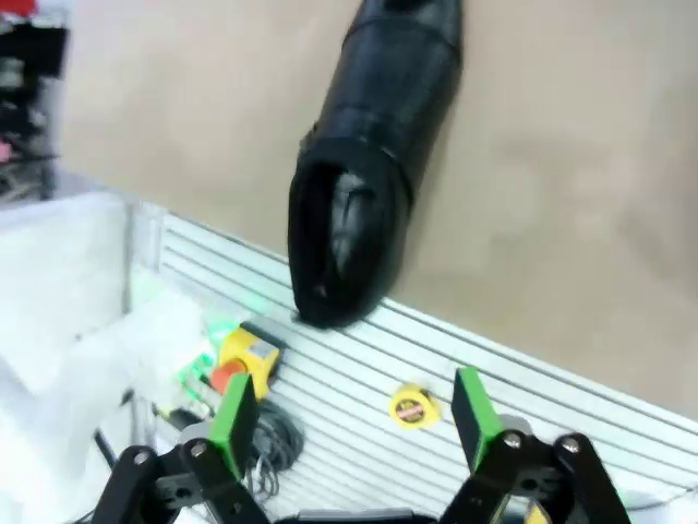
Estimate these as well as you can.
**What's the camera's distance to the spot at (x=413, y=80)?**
21.4 centimeters

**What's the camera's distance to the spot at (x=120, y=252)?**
161.5 centimeters

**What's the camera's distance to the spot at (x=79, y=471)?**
34.6 centimeters

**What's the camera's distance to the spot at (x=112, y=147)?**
40.1 centimeters

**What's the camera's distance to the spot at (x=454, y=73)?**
23.5 centimeters

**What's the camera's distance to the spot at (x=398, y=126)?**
21.1 centimeters

